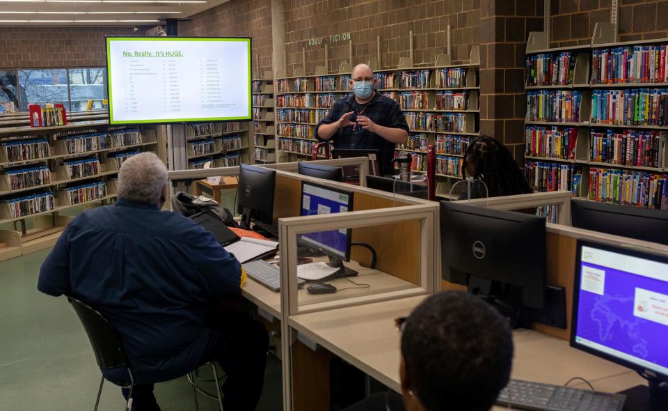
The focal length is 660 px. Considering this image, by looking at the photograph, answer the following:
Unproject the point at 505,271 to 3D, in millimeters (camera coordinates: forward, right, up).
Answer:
(2184, 572, -219)

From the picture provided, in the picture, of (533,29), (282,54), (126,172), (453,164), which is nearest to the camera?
(126,172)

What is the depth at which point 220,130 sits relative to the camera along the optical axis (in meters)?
11.6

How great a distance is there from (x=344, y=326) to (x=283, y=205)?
1768 millimetres

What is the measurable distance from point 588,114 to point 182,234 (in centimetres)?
423

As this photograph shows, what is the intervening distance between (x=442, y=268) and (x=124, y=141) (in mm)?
7209

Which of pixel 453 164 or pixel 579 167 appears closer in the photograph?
pixel 579 167

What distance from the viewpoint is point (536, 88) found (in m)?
5.95

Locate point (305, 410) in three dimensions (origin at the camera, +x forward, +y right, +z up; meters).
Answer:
(2.64, -0.12, -0.83)

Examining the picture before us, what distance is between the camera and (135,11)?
45.1 ft

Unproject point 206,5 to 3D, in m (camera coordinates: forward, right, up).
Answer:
(13.75, -2.68, 4.20)

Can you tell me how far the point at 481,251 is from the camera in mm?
2260

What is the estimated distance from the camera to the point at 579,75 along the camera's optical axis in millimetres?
5547

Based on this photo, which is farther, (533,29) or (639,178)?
(533,29)

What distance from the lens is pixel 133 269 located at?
8.14 feet

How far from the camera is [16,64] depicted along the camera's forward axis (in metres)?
17.0

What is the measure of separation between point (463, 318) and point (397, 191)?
2187 mm

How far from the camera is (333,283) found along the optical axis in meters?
2.85

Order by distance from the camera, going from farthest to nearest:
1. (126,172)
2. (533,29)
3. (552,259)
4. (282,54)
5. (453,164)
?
(282,54) > (453,164) > (533,29) > (126,172) > (552,259)

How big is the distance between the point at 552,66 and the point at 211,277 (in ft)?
14.1

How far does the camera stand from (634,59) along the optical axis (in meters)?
5.01

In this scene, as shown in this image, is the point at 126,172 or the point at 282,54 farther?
the point at 282,54

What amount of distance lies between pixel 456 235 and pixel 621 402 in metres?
0.86
